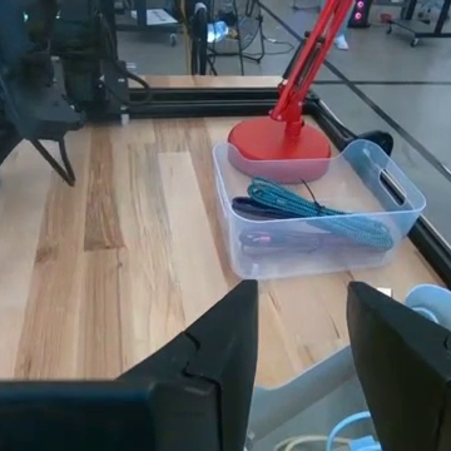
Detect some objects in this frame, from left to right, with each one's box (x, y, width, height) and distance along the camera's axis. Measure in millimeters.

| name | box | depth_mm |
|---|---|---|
| clear plastic bin | [213, 140, 213, 139] | 487 |
| red desk lamp | [228, 0, 127, 182] | 571 |
| teal cable bundle | [248, 178, 147, 73] | 378 |

